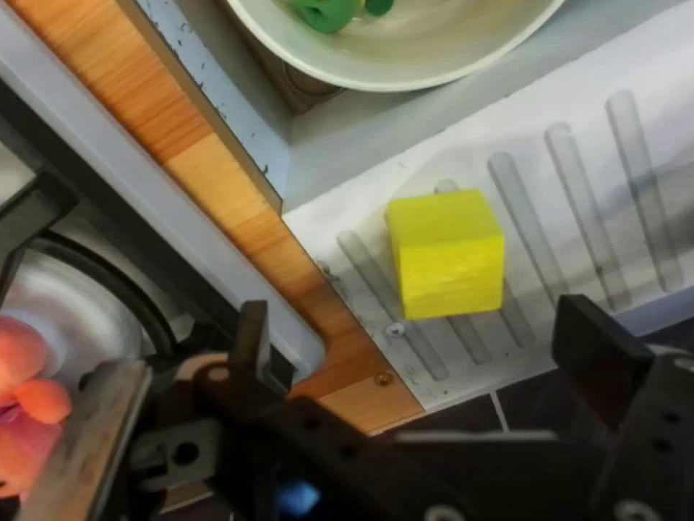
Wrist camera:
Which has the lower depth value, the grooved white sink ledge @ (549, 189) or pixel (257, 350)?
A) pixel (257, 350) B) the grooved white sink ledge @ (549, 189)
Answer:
A
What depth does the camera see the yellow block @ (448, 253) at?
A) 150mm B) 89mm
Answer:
A
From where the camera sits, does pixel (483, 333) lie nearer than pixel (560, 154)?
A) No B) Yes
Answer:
A
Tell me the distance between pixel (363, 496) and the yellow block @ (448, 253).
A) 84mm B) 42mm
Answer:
A
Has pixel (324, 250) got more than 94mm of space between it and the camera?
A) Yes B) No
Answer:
A
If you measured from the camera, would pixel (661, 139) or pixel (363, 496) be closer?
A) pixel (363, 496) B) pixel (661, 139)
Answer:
A
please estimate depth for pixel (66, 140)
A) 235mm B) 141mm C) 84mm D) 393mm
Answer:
B
